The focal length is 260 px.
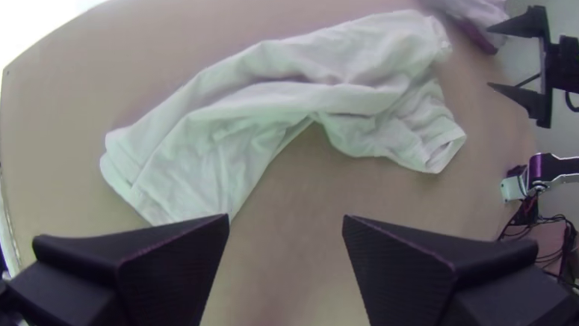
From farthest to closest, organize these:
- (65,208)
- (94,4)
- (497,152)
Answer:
1. (497,152)
2. (94,4)
3. (65,208)

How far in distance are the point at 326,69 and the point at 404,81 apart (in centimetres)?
15.3

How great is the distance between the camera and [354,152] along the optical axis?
0.36m

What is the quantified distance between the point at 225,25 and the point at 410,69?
31.8 centimetres

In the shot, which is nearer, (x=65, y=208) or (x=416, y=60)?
(x=65, y=208)

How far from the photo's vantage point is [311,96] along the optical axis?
1.011ft

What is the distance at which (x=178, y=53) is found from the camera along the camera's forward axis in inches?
13.02

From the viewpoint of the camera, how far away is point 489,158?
444 mm

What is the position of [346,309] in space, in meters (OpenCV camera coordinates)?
(0.082, 0.210, 0.320)

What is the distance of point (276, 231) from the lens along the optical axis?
0.32 m

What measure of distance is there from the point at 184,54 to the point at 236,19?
10.4cm

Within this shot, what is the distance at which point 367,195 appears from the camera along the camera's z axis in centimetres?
35.7

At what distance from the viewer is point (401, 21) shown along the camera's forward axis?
39.0cm

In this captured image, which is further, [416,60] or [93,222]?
[416,60]

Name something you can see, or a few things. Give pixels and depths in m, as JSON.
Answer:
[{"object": "cloth", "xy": [302, 90], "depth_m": 0.311}]

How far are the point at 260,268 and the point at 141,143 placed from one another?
0.21 m

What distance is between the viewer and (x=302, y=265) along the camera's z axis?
31.9 centimetres

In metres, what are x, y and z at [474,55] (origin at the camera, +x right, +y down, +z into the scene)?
(0.484, -0.274, 0.502)
